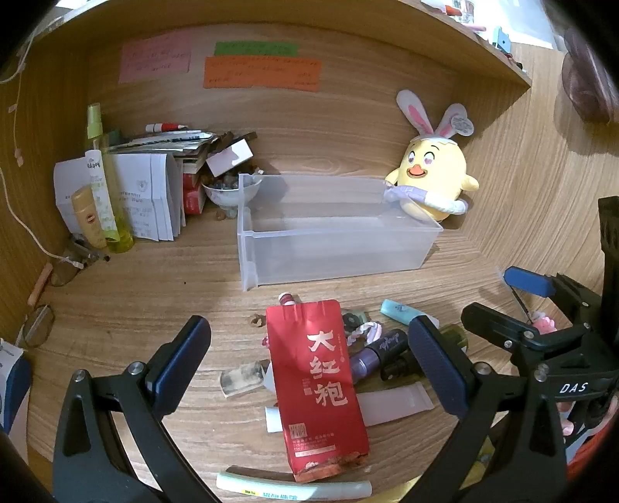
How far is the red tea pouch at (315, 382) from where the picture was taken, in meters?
0.144 m
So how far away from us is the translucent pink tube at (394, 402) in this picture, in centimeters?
16.1 cm
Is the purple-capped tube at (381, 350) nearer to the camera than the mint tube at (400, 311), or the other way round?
the purple-capped tube
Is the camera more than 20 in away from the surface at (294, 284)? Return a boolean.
false
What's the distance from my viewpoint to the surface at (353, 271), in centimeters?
29.2 cm
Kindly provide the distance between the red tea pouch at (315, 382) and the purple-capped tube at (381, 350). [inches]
2.7 in
